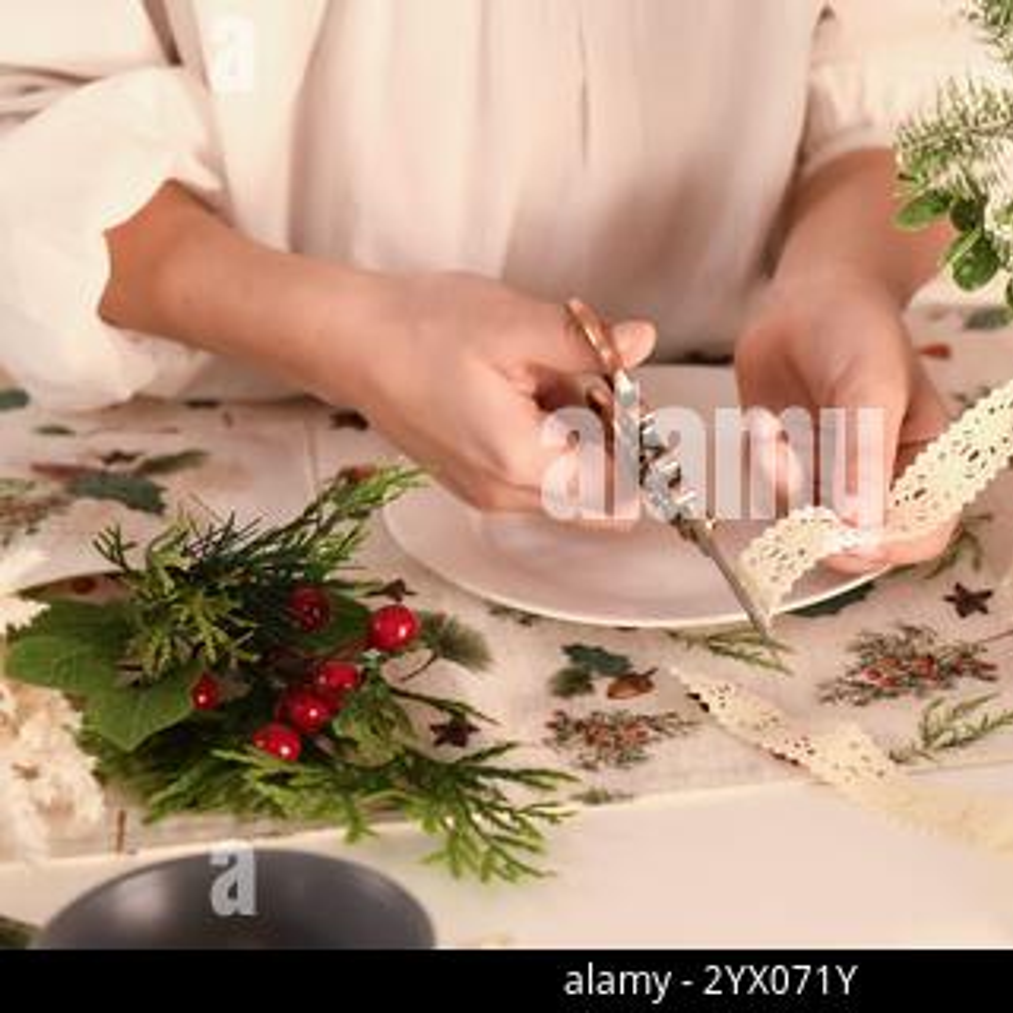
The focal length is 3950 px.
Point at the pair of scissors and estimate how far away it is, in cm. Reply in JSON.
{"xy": [653, 454], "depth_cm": 161.4}
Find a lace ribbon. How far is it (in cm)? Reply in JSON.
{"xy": [1005, 438], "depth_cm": 159.1}
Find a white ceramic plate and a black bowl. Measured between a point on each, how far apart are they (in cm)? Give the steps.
White ceramic plate: pixel (593, 558), depth ≈ 165.1 cm
Black bowl: pixel (270, 922), depth ≈ 138.5 cm
Difference across the image ≈ 16.2 cm
Depth difference = 165.1 − 138.5 = 26.6 cm
Straight-line distance = √(difference across the image² + depth difference²) = √(16.2² + 26.6²) = 31.1 cm
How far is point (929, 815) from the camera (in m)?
1.477
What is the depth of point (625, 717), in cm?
155.0
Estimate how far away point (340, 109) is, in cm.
187.1
